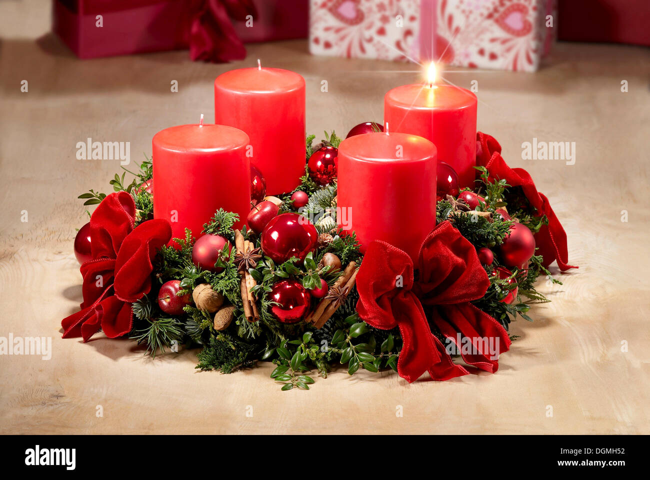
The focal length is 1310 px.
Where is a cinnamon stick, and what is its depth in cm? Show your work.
Location: (243, 279)
Opposite edges: (237, 230), (249, 321)
Size in the image = sqrt((249 - 237)^2 + (321 - 230)^2) = 92 px
Real size: about 7.3 cm
Distance = focal length * real size / size in the image = 1310 * 7.3 / 92 = 103.9 cm
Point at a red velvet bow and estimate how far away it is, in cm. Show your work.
Location: (439, 299)
Opposite edges: (377, 240), (491, 372)
Size in the image = sqrt((491 - 377)^2 + (372 - 240)^2) = 174 px
Real size: about 13.7 cm
Distance = focal length * real size / size in the image = 1310 * 13.7 / 174 = 103.1 cm
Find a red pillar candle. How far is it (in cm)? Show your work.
Location: (266, 121)
Opposite edges: (244, 69), (295, 187)
Size in the image = sqrt((295 - 244)^2 + (187 - 69)^2) = 129 px
Real size: about 11.6 cm
Distance = focal length * real size / size in the image = 1310 * 11.6 / 129 = 117.8 cm
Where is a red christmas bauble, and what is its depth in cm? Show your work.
Location: (288, 237)
Opposite edges: (261, 243), (318, 232)
Size in the image = sqrt((318 - 261)^2 + (243 - 232)^2) = 58 px
Real size: about 4.6 cm
Distance = focal length * real size / size in the image = 1310 * 4.6 / 58 = 103.9 cm
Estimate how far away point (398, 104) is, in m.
1.175
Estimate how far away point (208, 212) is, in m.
1.091
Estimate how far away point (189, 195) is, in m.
1.083
